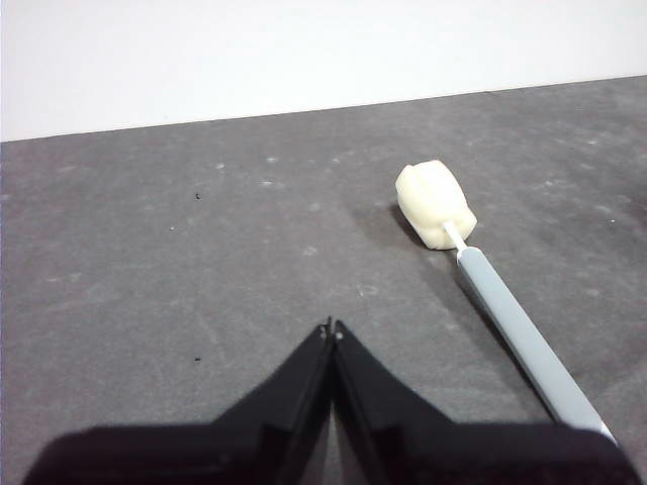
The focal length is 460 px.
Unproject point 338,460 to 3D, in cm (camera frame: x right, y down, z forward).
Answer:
(0.3, 10.9, 23.2)

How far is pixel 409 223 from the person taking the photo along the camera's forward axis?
43.3 centimetres

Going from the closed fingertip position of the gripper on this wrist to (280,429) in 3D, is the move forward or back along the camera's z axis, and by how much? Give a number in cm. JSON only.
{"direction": "back", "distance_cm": 6.4}

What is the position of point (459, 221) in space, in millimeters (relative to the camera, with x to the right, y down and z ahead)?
(105, -18, 377)

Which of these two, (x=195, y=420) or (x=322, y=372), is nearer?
(x=322, y=372)

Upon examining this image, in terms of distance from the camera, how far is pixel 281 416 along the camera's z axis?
0.081 metres

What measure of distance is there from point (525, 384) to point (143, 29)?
63.9 centimetres

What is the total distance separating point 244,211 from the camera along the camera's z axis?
0.461 m

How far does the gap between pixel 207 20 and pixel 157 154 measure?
20.5cm

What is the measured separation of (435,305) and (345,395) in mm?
244

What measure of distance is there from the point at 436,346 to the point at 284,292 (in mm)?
119

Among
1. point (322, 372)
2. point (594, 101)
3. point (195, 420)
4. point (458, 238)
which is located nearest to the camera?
point (322, 372)

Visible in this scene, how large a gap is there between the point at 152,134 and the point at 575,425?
63.0 cm

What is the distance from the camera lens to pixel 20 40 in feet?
1.983

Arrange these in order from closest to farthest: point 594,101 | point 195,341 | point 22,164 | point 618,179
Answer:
point 195,341
point 618,179
point 22,164
point 594,101

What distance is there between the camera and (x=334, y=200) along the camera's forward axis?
479 millimetres

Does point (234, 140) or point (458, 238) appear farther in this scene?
point (234, 140)

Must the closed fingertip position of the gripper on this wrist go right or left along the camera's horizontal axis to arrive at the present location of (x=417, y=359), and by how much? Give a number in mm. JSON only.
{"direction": "right", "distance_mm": 54}

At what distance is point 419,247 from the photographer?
0.398m

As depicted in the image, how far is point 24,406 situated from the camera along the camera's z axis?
0.868 feet

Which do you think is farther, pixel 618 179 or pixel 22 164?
pixel 22 164

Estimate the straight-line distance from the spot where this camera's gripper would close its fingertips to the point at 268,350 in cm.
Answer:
17.5

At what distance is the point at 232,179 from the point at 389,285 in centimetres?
26.2

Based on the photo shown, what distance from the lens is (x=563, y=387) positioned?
9.72 inches

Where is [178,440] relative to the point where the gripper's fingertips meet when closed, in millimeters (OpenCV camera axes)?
(-18, -3, -77)

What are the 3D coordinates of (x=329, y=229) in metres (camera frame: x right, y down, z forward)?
(-0.002, -0.012, 0.428)

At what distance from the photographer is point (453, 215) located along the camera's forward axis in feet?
1.230
